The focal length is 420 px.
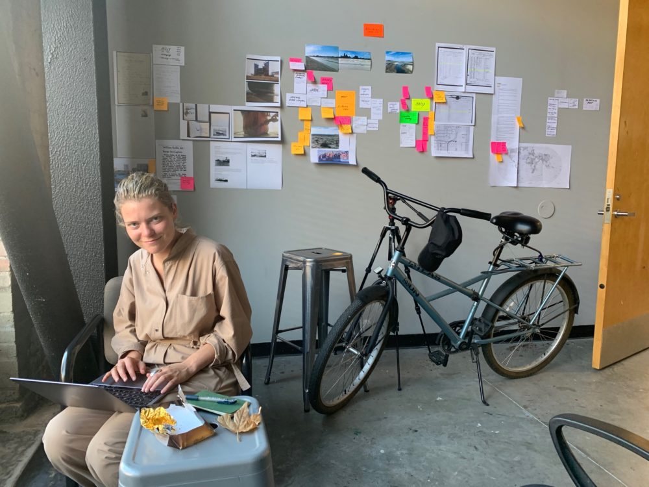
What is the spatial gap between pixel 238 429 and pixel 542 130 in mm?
2963

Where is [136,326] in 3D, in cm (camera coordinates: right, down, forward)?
(-68, 30, 152)

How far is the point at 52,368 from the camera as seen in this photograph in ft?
5.56

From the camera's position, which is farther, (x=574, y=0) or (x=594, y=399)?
(x=574, y=0)

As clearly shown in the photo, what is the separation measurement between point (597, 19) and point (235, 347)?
132 inches

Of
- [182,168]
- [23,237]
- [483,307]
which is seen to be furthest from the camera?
[483,307]

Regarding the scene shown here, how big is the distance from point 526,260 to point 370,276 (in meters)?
0.96

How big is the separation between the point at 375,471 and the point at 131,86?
2381mm

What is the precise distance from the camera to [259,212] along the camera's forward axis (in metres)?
2.69

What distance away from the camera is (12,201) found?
57.6 inches

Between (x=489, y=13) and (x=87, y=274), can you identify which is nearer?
(x=87, y=274)

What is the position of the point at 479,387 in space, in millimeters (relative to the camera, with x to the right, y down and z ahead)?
(900, 835, 2424)

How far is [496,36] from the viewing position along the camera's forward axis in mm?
2842

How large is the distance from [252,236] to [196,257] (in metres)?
1.23

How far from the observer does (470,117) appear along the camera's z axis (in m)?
2.88

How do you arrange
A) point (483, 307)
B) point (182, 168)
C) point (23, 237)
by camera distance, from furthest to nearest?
point (483, 307), point (182, 168), point (23, 237)

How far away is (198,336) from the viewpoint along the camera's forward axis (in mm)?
1473

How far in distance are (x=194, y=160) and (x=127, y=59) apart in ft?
2.17

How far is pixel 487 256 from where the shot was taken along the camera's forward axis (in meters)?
3.03

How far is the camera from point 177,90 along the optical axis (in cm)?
248

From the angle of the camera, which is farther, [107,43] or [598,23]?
[598,23]

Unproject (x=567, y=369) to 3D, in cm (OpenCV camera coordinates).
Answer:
(159, 82, 273)

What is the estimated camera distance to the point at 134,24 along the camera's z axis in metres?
2.38
